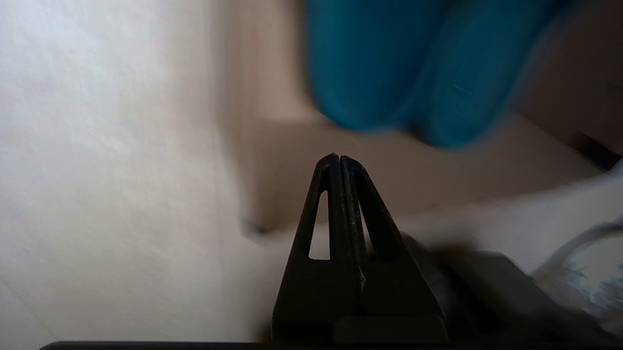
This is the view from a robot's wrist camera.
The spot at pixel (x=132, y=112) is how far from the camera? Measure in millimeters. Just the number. 231
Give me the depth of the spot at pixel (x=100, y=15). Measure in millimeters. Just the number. 188
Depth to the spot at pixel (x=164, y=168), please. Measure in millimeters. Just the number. 271
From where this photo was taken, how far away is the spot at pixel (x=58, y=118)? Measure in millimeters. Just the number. 222
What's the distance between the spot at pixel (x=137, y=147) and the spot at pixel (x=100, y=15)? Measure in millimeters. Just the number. 97
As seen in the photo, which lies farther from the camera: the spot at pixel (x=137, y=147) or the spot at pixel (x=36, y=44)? spot at pixel (x=137, y=147)
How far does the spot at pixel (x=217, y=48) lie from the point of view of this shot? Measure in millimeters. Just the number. 219
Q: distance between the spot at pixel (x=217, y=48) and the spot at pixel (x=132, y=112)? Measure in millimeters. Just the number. 80
